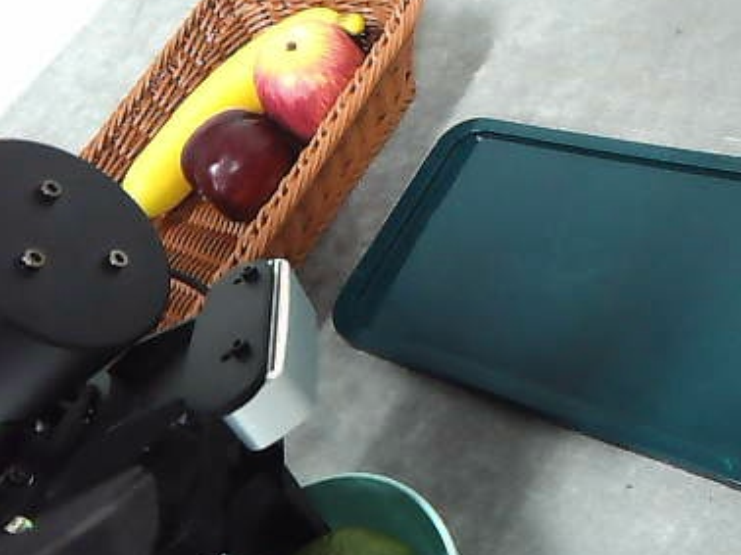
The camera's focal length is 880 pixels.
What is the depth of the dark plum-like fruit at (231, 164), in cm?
52.6
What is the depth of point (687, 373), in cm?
39.8
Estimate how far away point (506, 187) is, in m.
0.505
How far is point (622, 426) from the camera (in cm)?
39.3
